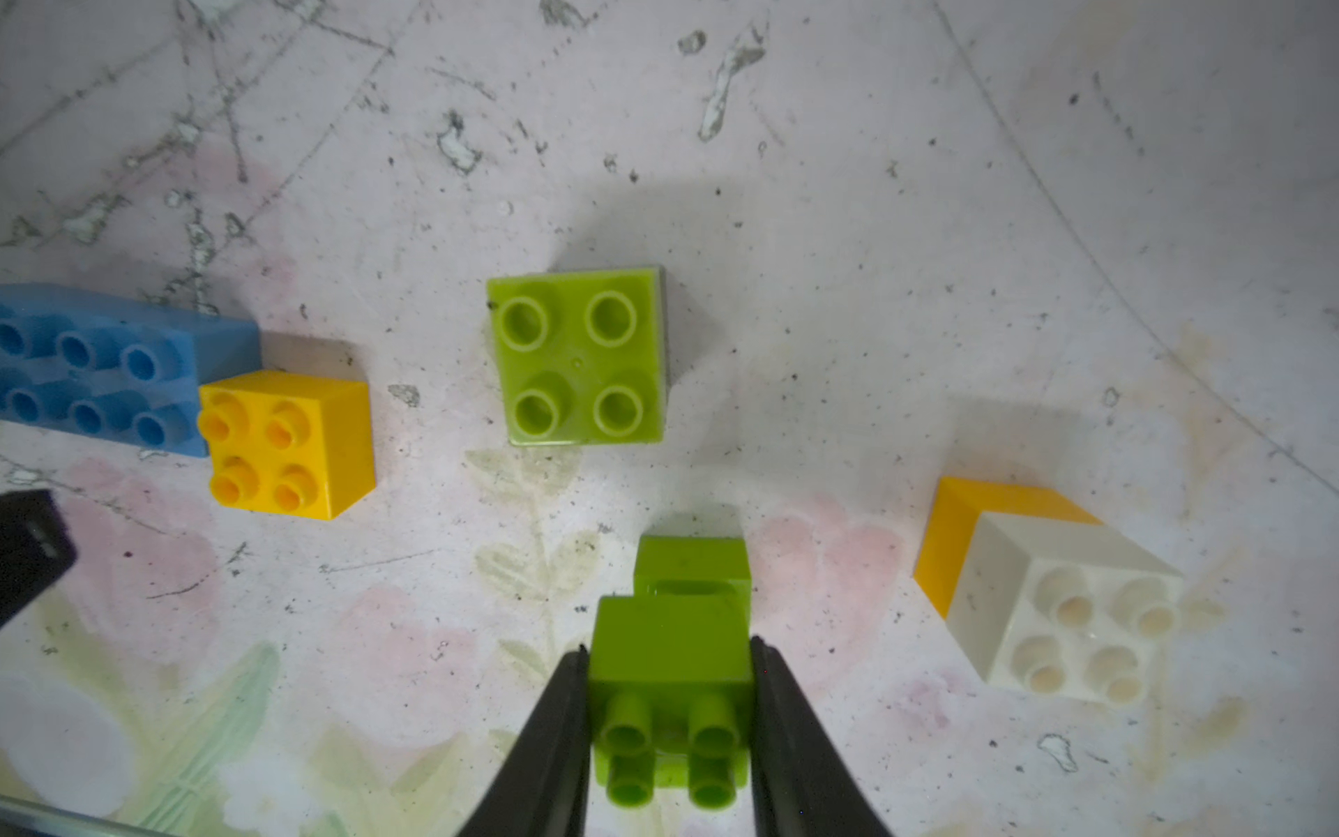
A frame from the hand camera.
Q1. From the camera's viewpoint, on which side of the lime green lego brick @ [579, 326] is the yellow-orange brick @ [286, 425] not located: left or right?
A1. right

Q2. After a left-right flip of the image, is the yellow-orange brick @ [286, 425] to the left or right of the lime green lego brick @ [579, 326]?
A2. right

